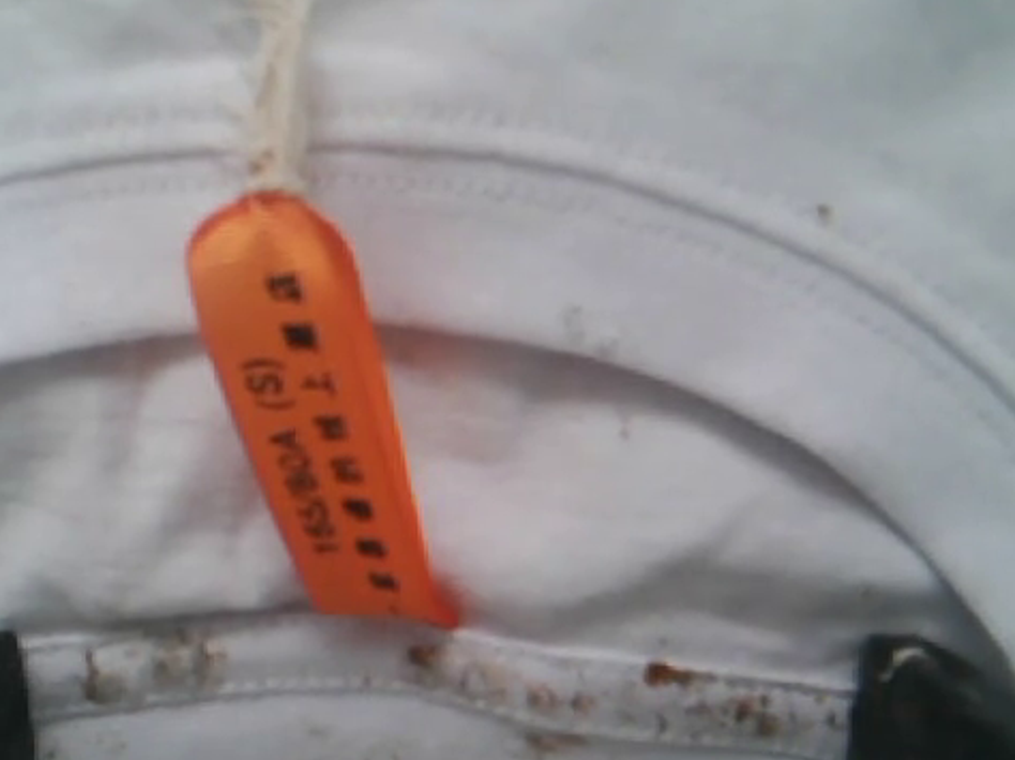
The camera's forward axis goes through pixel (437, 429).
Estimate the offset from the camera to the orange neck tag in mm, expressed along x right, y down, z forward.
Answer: (-13, -8, 97)
